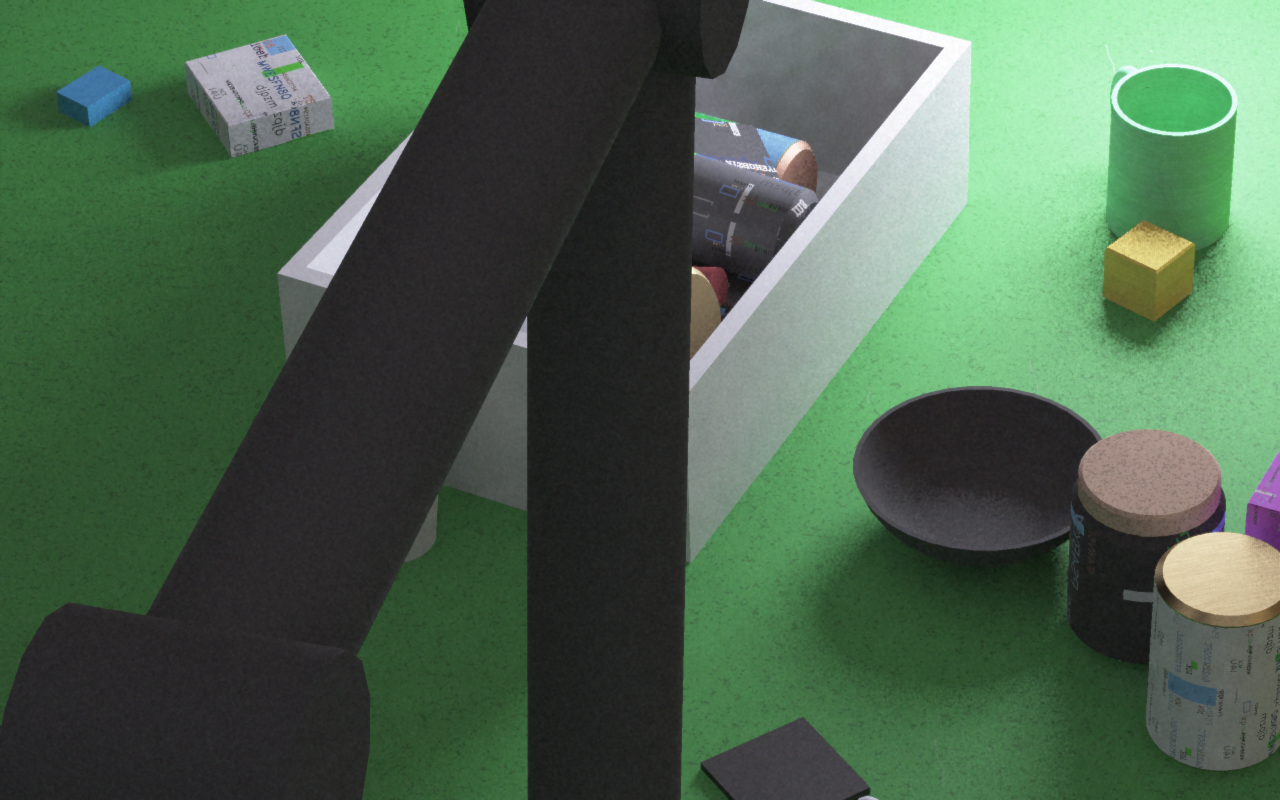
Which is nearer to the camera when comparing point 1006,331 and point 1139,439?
point 1139,439

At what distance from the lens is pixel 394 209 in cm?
156.2

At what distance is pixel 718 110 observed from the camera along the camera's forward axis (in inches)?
106.68

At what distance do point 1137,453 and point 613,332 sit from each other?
612 millimetres

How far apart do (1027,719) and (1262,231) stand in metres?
0.47

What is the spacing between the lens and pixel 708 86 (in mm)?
2702

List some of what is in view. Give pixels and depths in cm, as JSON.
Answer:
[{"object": "mug", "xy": [1171, 151], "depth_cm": 257.8}, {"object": "can", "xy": [1216, 652], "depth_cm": 221.1}]

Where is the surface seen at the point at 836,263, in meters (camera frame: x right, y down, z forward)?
(0.114, -0.079, 2.492)

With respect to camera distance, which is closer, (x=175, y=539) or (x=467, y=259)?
(x=467, y=259)

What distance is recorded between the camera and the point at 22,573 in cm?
242.2

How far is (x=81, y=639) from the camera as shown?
4.572 ft

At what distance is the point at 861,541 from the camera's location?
2.42 meters

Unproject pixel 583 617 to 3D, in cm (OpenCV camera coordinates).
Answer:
(-2.4, 9.3, 183.9)

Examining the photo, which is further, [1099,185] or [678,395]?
[1099,185]

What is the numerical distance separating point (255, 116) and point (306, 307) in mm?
315

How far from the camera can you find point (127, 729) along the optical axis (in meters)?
1.37

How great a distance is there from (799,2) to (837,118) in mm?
79

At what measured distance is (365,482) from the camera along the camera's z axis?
1.47 meters
